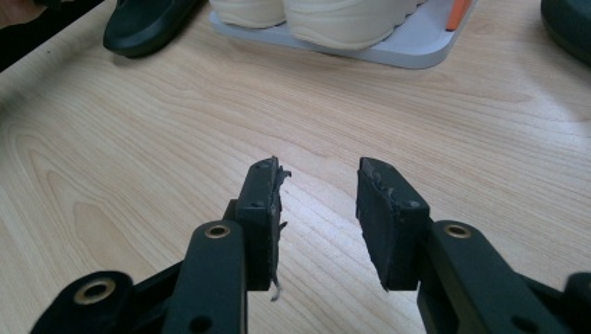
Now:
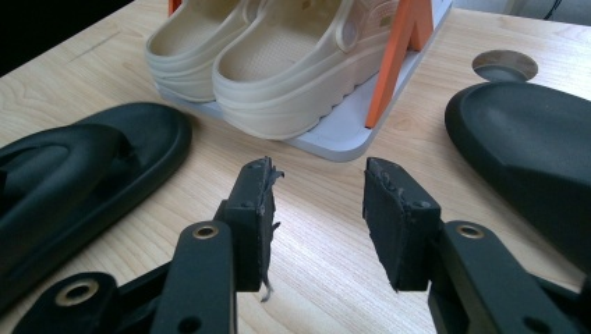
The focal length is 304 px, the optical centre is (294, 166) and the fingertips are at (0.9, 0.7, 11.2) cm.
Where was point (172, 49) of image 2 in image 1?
out of view
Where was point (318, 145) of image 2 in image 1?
[395, 51]
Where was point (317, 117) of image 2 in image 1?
[391, 26]
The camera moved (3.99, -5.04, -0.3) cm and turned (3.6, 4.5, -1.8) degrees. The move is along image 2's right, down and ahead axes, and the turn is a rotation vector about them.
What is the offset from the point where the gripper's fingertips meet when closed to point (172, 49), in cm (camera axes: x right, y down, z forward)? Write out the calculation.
Same point in image 1: out of view, so can't triangulate
Depth by eye ≈ 28.7 cm
Right of the camera ≈ -11.7 cm
Down from the camera ≈ -11.2 cm
From the fingertips = (right, down, depth) − fingertips = (-11.7, -11.2, 28.7) − (0.9, 0.7, 11.2) = (-12.6, -11.9, 17.5) cm
Would closing now pinch that exact spot? no
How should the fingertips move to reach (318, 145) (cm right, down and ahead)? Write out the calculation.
Same point in image 1: (395, 51)
Lens distortion: small
Corrected for the turn = (395, 51) rotated by (-3.6, -4.5, 1.8) degrees = (370, 77)
Shift in y = 77 − 145 = -68 px
Pixels from centre = 77 − 166 = -89 px
Depth = (focal length × move down − pixels from centre × move ahead) / shift = (304 × (-5.04) − (-89) × (-0.3)) / (-68) = (-1532.16 − 26.7) / (-68) = -1558.86 / (-68) = 22.9 cm
Right of the camera = (x − centre x) × depth / focal length = (318 − 294) × 22.9 / 304 = 1.8 cm
Down from the camera = (y − centre y) × depth / focal length = (145 − 166) × 22.9 / 304 = -1.6 cm
From the fingertips = (right, down, depth) − fingertips = (1.8, -1.6, 22.9) − (0.9, 0.7, 11.2) = (0.9, -2.3, 11.7) cm
Would closing now pinch that exact spot? no
